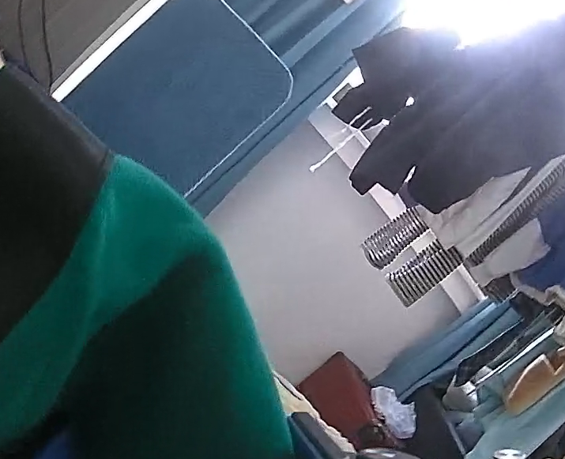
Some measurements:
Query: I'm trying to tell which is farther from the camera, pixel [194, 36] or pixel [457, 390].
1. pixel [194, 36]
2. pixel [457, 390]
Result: 2
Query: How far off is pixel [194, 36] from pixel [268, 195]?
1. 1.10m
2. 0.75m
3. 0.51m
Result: 1
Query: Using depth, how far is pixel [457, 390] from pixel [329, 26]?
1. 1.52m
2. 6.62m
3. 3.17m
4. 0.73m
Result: 1
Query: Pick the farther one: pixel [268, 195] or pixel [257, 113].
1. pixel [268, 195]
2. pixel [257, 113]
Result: 1
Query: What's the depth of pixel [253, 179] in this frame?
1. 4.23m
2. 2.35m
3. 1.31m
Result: 2
